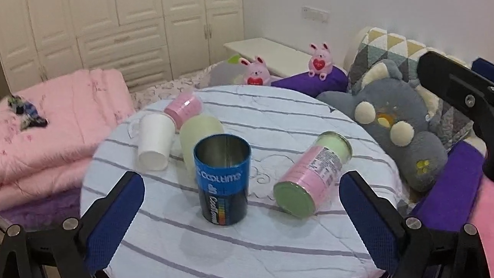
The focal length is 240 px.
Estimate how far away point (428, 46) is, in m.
0.839
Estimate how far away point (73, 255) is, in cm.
4.8
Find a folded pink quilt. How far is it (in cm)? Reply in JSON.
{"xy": [41, 133], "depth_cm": 69.8}
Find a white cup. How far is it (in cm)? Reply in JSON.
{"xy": [153, 140], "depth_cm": 36.5}
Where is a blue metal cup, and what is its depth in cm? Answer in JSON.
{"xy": [222, 182], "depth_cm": 24.2}
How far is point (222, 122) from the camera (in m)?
0.499
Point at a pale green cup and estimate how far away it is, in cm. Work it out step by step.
Position in the image: (199, 130)
Opposite edges: (183, 159), (211, 115)
Apparent size = sqrt((211 - 183)^2 + (159 - 115)^2) = 52 px
Actual size ≈ 8.5 cm
Distance from the camera = focal length * actual size / apparent size = 240 * 8.5 / 52 = 39.2 cm
